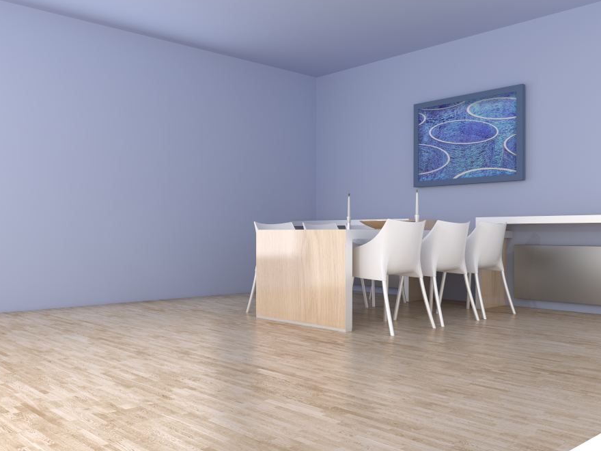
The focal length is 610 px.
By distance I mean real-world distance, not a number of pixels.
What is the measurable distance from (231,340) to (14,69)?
3.28 m

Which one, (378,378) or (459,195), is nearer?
(378,378)

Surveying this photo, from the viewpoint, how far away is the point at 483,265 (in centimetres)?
508

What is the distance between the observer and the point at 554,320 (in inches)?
190

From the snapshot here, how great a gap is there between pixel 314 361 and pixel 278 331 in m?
1.00

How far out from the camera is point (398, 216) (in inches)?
269

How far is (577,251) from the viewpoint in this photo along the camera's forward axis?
5.28 meters

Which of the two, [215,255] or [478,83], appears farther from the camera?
[215,255]

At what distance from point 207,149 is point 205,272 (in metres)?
1.35

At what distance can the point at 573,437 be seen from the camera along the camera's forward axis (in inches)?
80.4

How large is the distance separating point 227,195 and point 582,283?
3.75 metres

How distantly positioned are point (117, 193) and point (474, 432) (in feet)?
15.3

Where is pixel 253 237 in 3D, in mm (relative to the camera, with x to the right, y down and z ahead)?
(-550, 141, 7114)

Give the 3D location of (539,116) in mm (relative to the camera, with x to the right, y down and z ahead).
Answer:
(2222, -1011, 5631)

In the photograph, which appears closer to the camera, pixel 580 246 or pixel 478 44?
pixel 580 246

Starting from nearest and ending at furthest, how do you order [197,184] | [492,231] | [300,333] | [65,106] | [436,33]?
[300,333]
[492,231]
[65,106]
[436,33]
[197,184]

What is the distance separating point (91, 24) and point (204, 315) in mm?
3016

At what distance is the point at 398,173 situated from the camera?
22.4ft

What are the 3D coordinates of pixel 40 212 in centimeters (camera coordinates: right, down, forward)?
(-234, -11, 547)

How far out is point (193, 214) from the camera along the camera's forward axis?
6.56 m

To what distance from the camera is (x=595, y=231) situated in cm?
525

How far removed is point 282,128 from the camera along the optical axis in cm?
743

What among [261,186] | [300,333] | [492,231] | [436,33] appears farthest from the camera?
[261,186]
